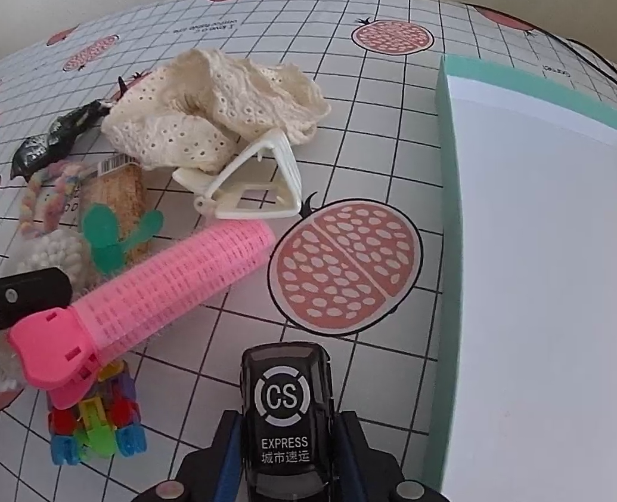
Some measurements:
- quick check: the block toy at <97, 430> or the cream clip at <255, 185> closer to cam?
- The block toy.
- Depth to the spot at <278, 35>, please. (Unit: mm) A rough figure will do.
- 271 mm.
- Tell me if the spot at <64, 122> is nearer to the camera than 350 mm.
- Yes.
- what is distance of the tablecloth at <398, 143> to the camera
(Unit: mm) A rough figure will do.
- 194 mm.
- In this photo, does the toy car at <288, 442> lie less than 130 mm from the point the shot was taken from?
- Yes.
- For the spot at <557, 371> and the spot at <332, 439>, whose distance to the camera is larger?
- The spot at <557, 371>.
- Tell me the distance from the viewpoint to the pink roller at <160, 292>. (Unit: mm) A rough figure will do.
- 116 mm.
